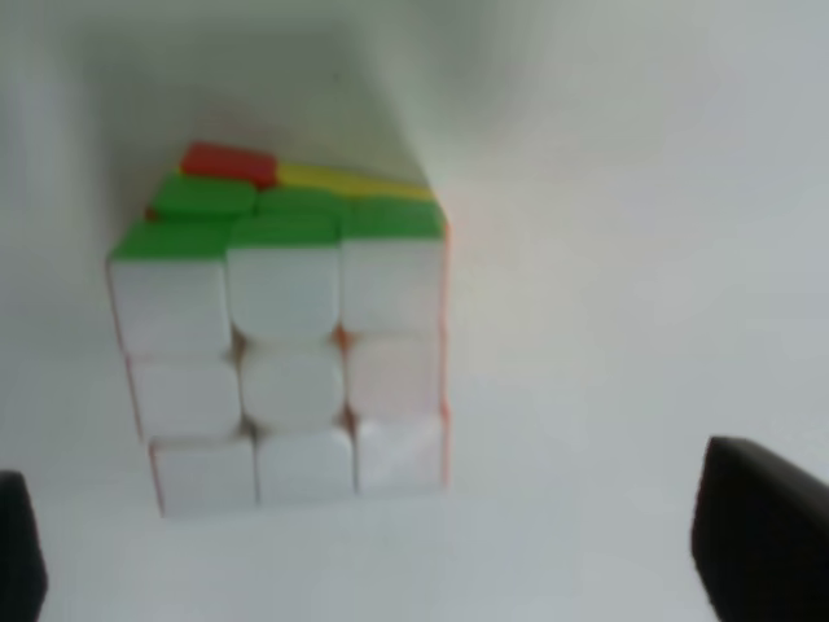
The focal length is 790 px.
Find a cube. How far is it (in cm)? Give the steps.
Position in the image: (169, 264)
Opposite edges: (112, 289), (224, 289)
Size in the image = 224 - 112 = 112 px
Physical size ≈ 2.1 cm
Distance from the camera = focal length · physical size / size in the image = 790 · 2.1 / 112 = 14.8 cm
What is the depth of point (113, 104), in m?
0.19
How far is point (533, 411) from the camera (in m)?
0.24
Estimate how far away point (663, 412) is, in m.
0.24
